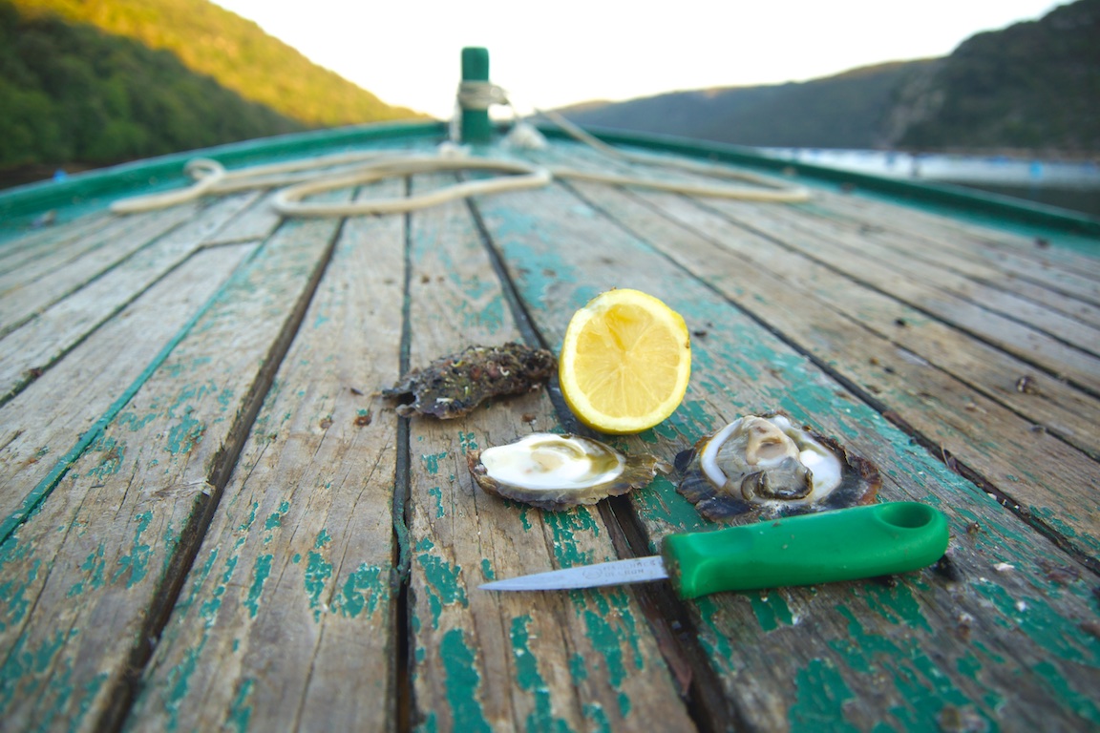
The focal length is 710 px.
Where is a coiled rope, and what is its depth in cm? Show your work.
Pixel: (434, 164)
Opposite edges: (110, 208), (809, 191)
Size in pixels = sqrt((809 - 110)**2 + (208 - 191)**2) = 699 px
Physical size ~ 91.5 cm
Distance from the camera = focal length * physical size / size in pixels = 710 * 91.5 / 699 = 92.9 cm
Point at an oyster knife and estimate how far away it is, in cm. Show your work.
Pixel: (772, 554)
Opposite edges: (480, 587), (946, 531)
Size in pixels = sqrt((946 - 480)**2 + (587 - 531)**2) = 469 px
Physical size ~ 15.4 cm
Distance from the camera = focal length * physical size / size in pixels = 710 * 15.4 / 469 = 23.3 cm
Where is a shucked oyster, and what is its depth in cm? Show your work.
Pixel: (773, 471)
Opposite edges: (677, 466), (879, 477)
Size in pixels = sqrt((879 - 677)**2 + (477 - 466)**2) = 202 px
Physical size ~ 8.2 cm
Distance from the camera = focal length * physical size / size in pixels = 710 * 8.2 / 202 = 28.8 cm
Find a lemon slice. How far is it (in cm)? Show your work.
Pixel: (624, 362)
Opposite edges: (607, 432), (642, 292)
Size in pixels = sqrt((642 - 607)**2 + (432 - 292)**2) = 144 px
Physical size ~ 6.6 cm
Distance from the camera = focal length * physical size / size in pixels = 710 * 6.6 / 144 = 32.5 cm
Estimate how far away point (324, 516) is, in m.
0.276
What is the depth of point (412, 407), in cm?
34.7
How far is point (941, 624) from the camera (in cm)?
23.0
